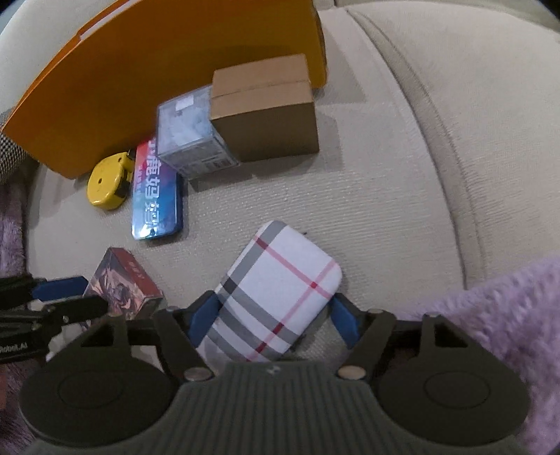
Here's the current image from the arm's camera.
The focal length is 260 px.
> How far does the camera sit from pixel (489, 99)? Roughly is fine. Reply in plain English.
From the lens, pixel (489, 99) is about 17 cm away.
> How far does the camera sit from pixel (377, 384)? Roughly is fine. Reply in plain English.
From the lens, pixel (377, 384) is about 5 cm away.
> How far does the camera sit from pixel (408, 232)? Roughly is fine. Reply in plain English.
From the lens, pixel (408, 232) is about 16 cm away.
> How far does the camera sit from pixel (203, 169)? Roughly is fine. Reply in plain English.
From the lens, pixel (203, 169) is about 18 cm away.
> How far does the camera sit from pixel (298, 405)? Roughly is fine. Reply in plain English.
From the lens, pixel (298, 405) is about 5 cm away.
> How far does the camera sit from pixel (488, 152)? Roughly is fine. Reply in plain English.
From the lens, pixel (488, 152) is about 16 cm away.
